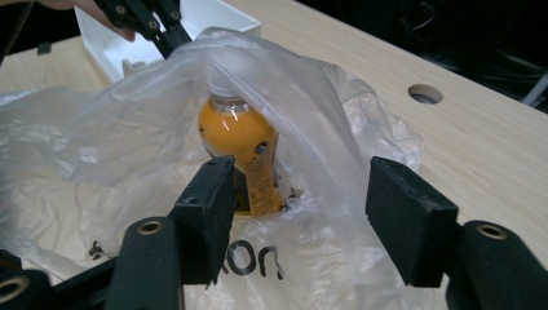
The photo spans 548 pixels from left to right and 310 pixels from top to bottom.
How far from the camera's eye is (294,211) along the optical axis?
0.255m

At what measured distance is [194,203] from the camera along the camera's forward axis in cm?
7.2

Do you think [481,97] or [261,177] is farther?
[481,97]

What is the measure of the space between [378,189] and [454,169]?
0.282 m

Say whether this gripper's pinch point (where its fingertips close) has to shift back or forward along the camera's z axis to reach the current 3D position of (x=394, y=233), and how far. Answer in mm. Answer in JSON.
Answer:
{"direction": "back", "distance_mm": 30}

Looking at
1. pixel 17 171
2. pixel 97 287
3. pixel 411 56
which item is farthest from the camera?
pixel 411 56

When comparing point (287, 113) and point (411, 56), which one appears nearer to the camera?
point (287, 113)

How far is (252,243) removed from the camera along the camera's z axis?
9.62 inches

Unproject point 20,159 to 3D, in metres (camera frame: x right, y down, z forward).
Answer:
(-0.311, 0.006, 0.342)

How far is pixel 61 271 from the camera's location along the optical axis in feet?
0.829

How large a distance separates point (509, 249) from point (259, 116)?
5.86 inches

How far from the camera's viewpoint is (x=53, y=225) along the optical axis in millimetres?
285

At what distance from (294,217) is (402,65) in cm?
35.5

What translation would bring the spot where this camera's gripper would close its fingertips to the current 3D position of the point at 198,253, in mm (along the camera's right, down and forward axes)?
(-28, 19, -40)

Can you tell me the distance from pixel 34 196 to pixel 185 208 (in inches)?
13.57

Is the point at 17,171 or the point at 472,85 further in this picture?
the point at 472,85

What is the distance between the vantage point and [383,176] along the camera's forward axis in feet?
0.291

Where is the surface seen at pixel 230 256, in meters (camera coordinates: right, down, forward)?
(-0.035, 0.083, 0.229)

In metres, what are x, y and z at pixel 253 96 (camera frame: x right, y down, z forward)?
(-0.012, -0.034, 0.165)

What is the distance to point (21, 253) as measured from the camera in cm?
26.6

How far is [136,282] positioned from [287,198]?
0.220m

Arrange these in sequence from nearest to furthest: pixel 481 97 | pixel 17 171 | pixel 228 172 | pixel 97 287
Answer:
pixel 97 287 < pixel 228 172 < pixel 17 171 < pixel 481 97

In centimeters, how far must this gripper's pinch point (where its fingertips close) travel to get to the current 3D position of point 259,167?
10.1

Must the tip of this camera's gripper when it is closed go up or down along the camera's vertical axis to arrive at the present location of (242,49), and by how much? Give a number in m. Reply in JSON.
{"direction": "up", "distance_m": 0.071}

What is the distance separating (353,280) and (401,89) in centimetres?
30.8

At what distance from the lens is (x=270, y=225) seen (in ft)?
0.847

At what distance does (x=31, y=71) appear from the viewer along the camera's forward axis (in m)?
0.500
